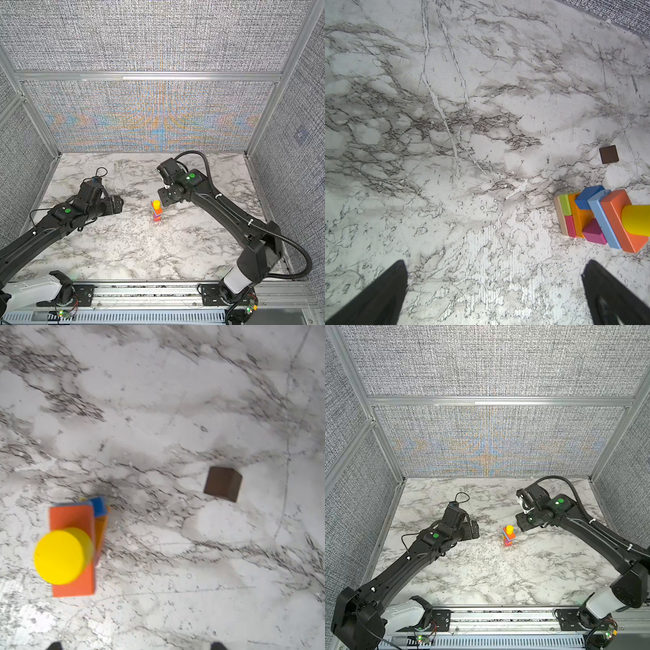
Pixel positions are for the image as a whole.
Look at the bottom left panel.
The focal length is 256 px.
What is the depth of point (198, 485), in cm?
28.5
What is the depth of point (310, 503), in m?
0.286
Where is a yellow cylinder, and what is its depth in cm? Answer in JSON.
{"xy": [62, 556], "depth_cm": 14.9}
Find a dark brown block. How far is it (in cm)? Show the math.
Pixel: (221, 484)
Edge pixels: (207, 478), (240, 486)
Apparent size = sqrt((240 - 207)^2 + (486 - 478)^2) = 34 px
True size: about 3.7 cm
Distance from the camera = focal length * true size / apparent size = 256 * 3.7 / 34 = 27.9 cm
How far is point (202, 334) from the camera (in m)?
0.286
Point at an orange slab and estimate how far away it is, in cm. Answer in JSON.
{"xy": [69, 520], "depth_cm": 18.0}
